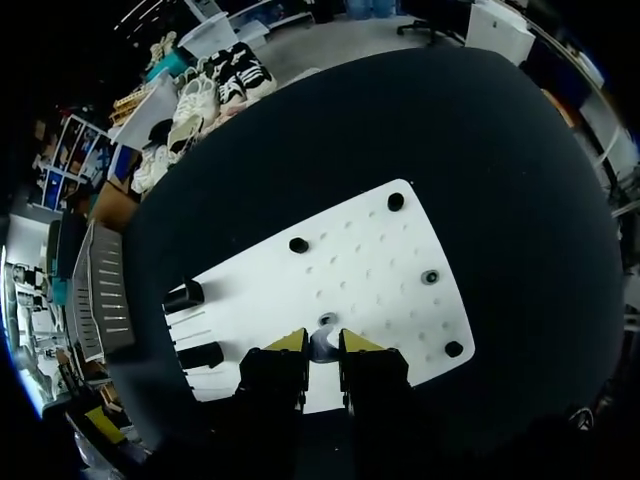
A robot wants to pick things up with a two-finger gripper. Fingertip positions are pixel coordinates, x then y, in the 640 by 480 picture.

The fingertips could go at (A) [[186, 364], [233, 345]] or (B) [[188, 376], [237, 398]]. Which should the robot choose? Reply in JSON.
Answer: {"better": "A", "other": "misses"}

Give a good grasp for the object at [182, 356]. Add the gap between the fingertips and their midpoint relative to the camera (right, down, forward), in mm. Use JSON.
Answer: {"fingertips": [[198, 334], [213, 373]], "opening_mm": 43, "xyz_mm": [-119, 103, 169]}

